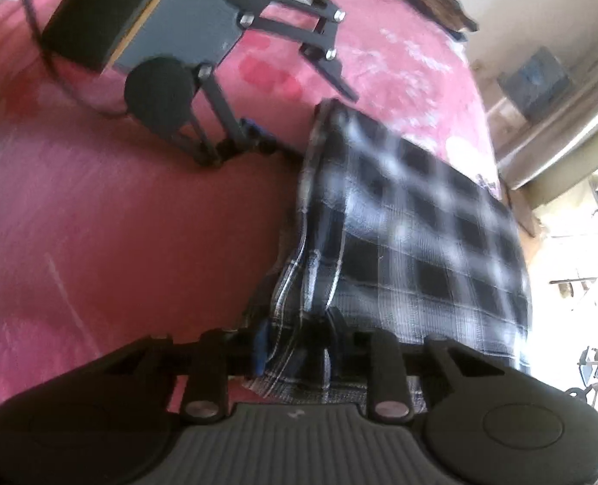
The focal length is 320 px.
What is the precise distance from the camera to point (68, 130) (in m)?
0.173

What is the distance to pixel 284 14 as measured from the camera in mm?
337

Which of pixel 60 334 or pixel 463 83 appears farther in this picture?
pixel 463 83

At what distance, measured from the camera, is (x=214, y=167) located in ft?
0.693

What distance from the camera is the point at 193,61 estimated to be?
0.515 feet

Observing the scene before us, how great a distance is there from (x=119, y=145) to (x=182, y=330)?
0.130 metres

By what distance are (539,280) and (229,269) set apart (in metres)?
1.780

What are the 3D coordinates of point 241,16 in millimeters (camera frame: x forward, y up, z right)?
(154, 133, -34)

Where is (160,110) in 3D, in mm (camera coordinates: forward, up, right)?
(165, 77, -80)

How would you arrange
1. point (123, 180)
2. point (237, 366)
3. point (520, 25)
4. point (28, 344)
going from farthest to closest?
point (520, 25) > point (123, 180) > point (28, 344) > point (237, 366)

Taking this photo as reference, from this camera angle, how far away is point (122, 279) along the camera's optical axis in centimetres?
16.0

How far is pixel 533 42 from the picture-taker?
46.88 inches

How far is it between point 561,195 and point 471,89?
5.204ft

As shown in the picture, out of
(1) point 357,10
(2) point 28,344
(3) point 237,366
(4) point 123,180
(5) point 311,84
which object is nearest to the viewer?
(3) point 237,366

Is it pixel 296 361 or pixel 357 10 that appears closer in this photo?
pixel 296 361

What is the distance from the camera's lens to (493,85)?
1468 millimetres

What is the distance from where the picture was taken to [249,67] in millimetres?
265

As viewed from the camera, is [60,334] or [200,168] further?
[200,168]

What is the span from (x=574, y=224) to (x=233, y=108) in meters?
2.273

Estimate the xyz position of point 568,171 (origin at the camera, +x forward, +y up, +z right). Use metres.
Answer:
(1.404, 0.431, 1.627)

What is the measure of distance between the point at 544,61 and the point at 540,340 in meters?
1.453

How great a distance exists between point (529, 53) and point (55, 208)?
6.983ft

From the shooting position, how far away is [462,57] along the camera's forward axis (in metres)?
0.605
